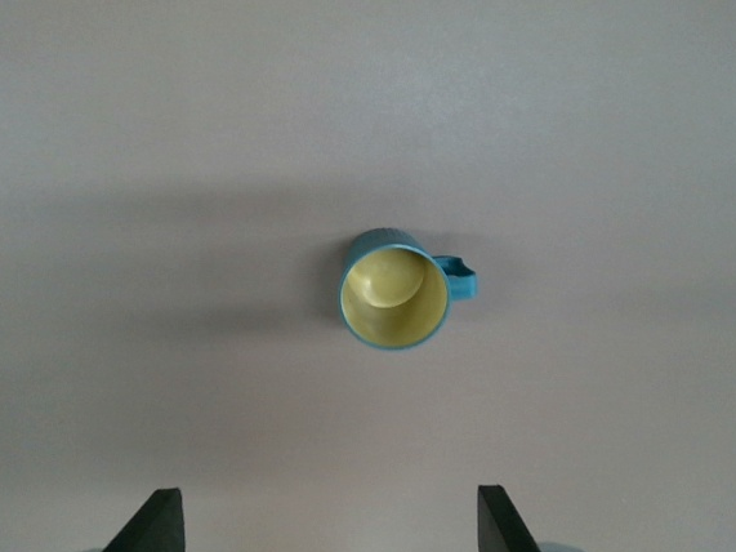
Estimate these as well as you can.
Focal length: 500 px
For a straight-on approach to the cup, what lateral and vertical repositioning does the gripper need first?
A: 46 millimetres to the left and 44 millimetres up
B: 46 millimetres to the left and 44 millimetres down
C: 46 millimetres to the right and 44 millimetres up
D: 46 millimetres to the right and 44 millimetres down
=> C
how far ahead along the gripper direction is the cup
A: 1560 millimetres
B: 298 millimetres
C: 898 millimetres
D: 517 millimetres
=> B
